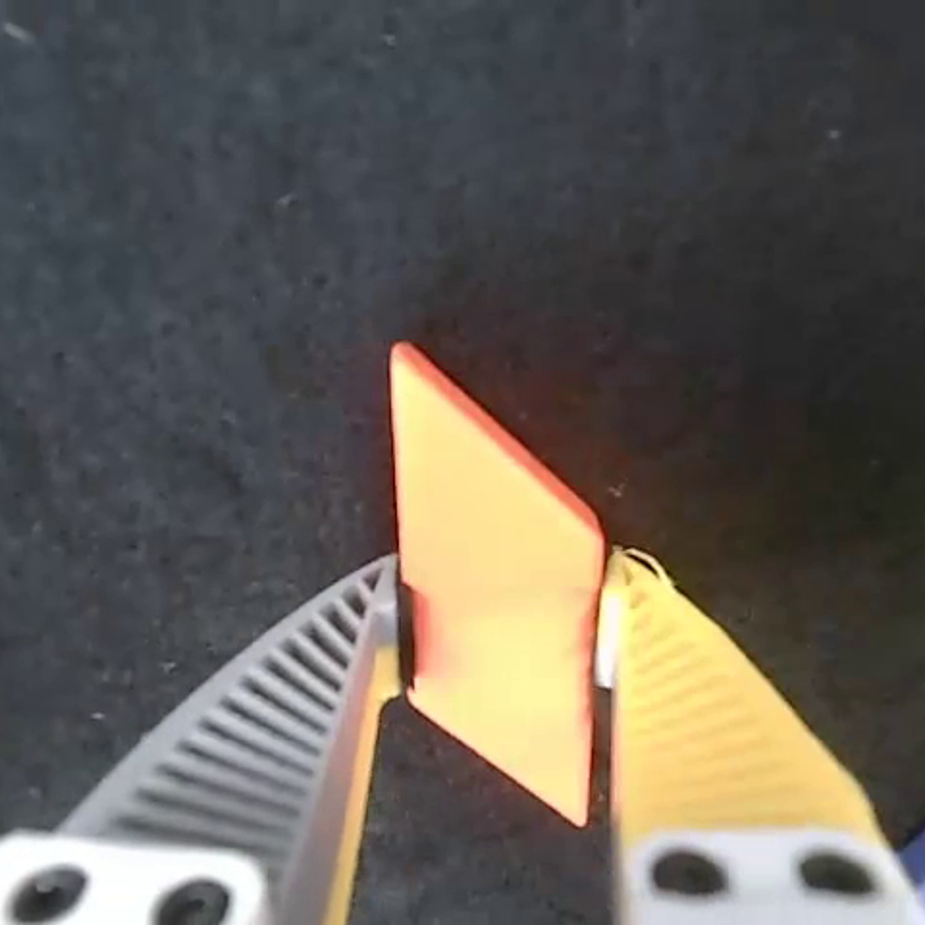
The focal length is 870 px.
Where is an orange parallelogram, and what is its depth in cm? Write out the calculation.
Position in the image: (484, 521)
Edge pixels: (409, 589), (603, 578)
Size in pixels = sqrt((603 - 409)^2 + (589 - 578)^2) = 194 px
Real size ≈ 2.5 cm
Depth = focal length * real size / size in pixels = 870 * 2.5 / 194 = 11.2 cm
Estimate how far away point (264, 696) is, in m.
0.10
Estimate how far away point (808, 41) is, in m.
0.09
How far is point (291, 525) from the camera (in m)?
0.12
